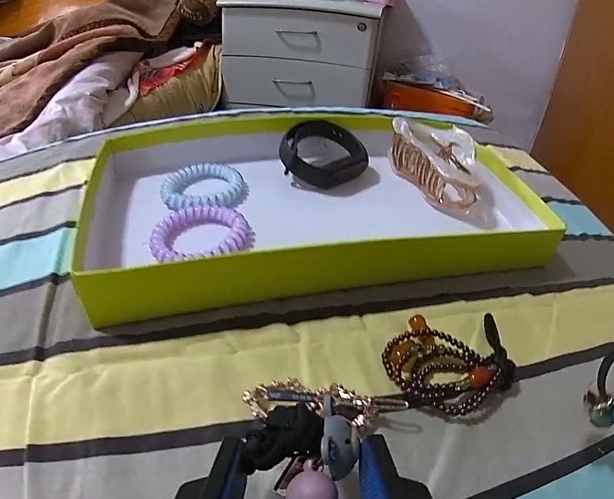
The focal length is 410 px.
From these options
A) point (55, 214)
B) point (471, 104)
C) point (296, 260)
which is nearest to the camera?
point (296, 260)

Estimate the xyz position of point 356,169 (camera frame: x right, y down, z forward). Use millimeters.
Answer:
(33, -56, 275)

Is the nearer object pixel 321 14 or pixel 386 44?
pixel 321 14

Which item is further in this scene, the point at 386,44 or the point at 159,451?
the point at 386,44

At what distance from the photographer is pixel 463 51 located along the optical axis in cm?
124.0

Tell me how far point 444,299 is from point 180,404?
14.1 cm

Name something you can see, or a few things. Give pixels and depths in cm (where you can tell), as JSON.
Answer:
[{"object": "purple coil tie", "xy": [202, 231]}, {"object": "lime tray", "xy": [307, 281], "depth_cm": 18.9}, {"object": "brown bead bracelet", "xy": [446, 377]}, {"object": "gold ornament", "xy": [307, 400]}, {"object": "black band", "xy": [324, 155]}, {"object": "lilac ball", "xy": [312, 496], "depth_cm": 10.0}]

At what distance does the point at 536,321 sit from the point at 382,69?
1285mm

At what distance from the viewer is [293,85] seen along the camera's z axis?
1.01 metres

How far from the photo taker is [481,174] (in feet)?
0.99

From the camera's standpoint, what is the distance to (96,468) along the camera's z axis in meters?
0.12

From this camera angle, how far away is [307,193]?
0.872ft

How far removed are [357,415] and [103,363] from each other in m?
0.11

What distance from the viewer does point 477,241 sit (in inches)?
7.98

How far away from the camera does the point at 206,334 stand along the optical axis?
17.4 cm

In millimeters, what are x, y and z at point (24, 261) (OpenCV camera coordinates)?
(-169, -2, 204)

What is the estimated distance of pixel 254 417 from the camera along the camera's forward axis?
0.14m

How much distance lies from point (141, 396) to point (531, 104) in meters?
1.56
